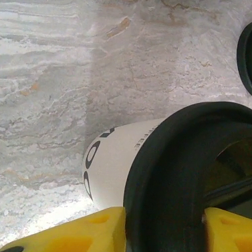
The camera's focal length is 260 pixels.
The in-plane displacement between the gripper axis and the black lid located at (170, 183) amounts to 0.002 meters right and 0.014 meters up.
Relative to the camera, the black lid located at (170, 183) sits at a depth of 0.090 meters.
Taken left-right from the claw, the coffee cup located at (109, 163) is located 0.028 meters left.
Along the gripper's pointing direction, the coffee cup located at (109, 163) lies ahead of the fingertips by 0.048 meters.
